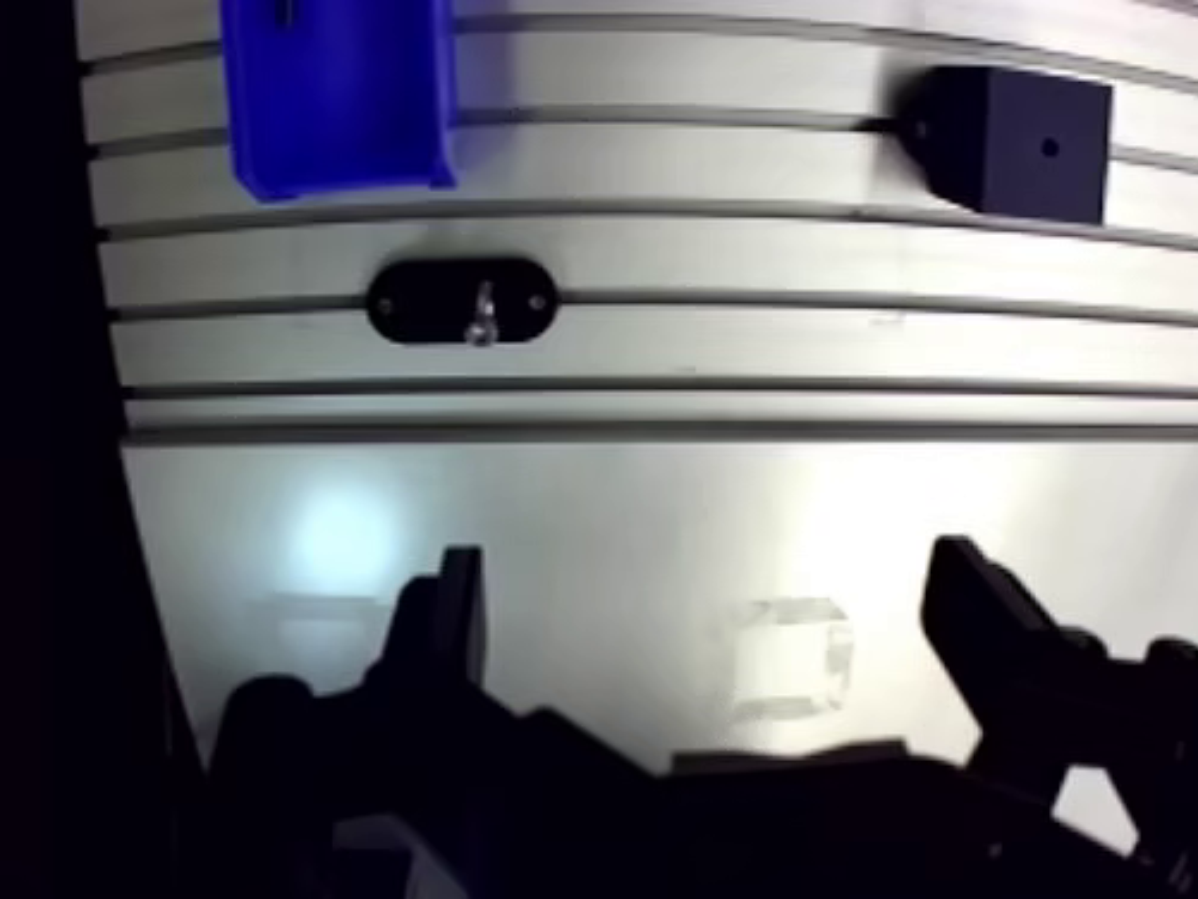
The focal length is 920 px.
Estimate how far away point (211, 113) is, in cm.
45.7
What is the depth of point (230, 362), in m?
0.52
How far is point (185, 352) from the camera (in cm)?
51.4
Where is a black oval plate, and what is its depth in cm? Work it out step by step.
Position in the image: (426, 302)
Endpoints: (364, 301), (560, 301)
Span in pixels = 560 - 364 = 196 px
True span: about 10.6 cm
Distance from the camera = focal length * true span / span in pixels = 920 * 10.6 / 196 = 49.8 cm
